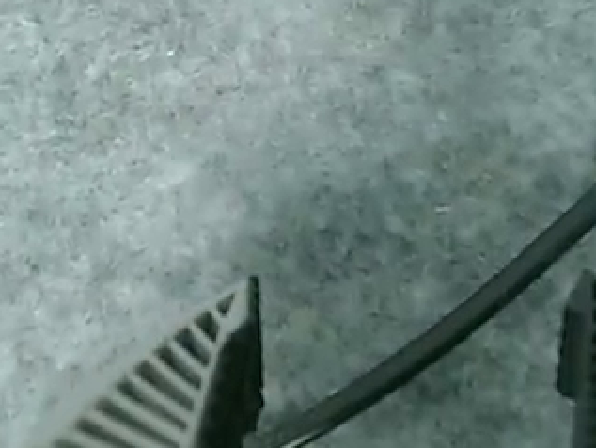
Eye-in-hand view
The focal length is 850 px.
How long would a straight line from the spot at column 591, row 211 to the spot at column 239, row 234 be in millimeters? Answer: 68 mm
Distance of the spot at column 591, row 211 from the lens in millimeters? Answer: 149 mm
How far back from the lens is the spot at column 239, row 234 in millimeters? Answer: 171 mm
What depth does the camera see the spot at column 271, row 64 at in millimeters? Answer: 176 mm
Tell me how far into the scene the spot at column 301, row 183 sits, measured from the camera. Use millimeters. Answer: 170 mm
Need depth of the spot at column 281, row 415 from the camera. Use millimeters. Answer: 164 mm
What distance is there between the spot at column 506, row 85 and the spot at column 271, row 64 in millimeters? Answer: 49 mm
